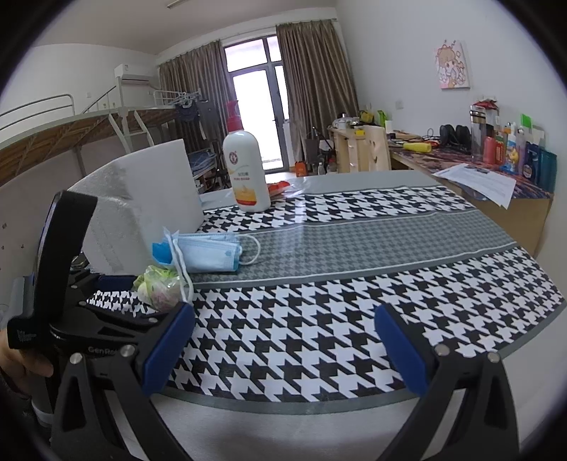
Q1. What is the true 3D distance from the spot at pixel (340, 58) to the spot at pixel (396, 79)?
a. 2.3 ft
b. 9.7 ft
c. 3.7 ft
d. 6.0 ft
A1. d.

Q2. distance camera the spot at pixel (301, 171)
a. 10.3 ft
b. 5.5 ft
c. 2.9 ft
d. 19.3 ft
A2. a.

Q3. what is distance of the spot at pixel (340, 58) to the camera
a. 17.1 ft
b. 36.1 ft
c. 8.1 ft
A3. c.

